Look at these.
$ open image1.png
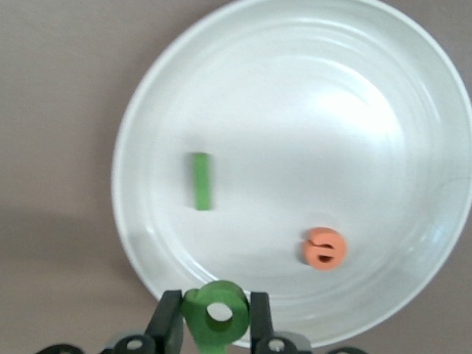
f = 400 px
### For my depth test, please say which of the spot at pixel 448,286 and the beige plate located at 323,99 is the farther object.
the spot at pixel 448,286

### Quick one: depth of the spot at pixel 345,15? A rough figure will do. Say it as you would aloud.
twenty centimetres

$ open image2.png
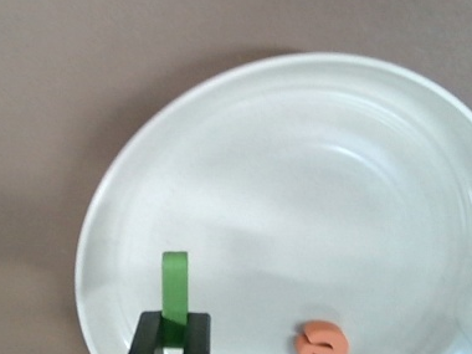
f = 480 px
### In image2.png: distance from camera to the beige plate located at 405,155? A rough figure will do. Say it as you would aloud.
twenty-two centimetres

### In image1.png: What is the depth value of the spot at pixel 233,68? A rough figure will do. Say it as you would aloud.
twenty centimetres

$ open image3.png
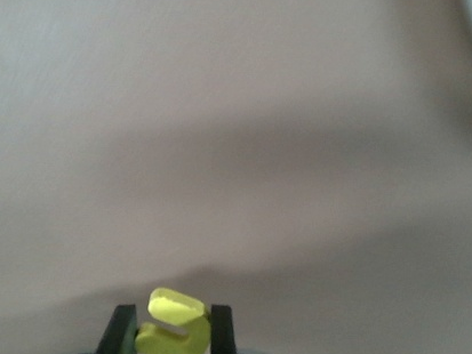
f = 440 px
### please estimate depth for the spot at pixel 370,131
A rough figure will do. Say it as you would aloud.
eighteen centimetres

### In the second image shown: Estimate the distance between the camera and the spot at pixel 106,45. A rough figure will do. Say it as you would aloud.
twenty centimetres

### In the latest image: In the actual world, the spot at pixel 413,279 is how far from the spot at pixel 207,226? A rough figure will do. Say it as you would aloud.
nine centimetres

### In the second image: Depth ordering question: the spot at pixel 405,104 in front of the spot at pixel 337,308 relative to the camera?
yes

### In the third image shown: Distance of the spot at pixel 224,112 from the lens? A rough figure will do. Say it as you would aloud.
eighteen centimetres

